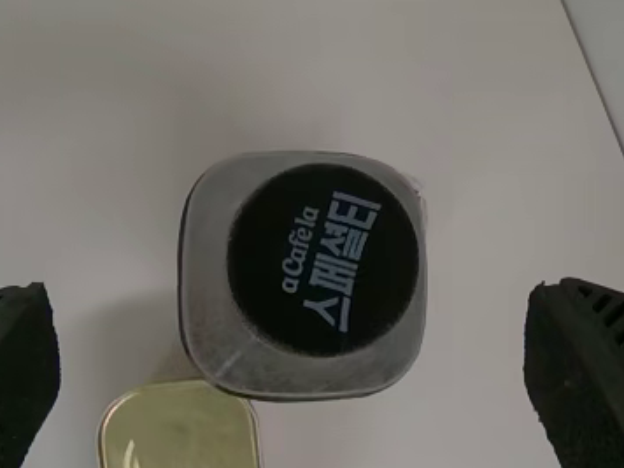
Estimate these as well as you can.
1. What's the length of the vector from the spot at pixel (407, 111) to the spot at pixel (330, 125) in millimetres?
roughly 36 millimetres
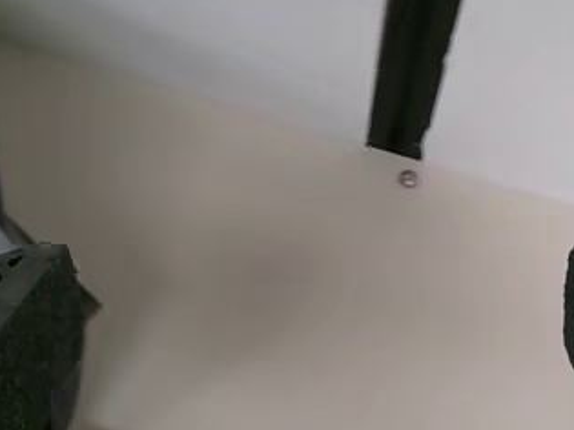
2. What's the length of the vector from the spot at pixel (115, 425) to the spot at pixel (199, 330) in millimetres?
roughly 65 millimetres
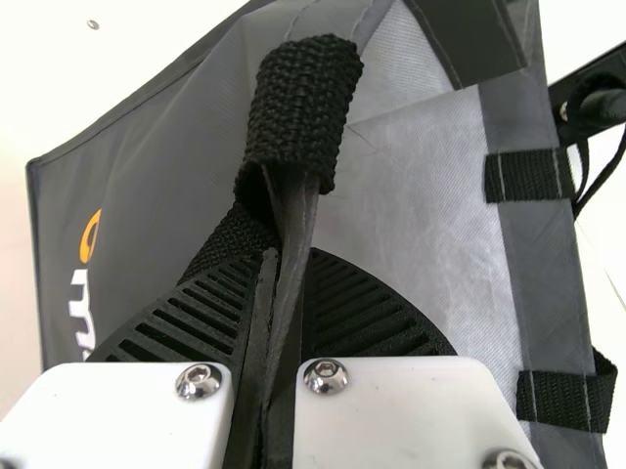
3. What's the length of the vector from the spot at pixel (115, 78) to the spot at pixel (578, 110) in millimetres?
roughly 553 millimetres
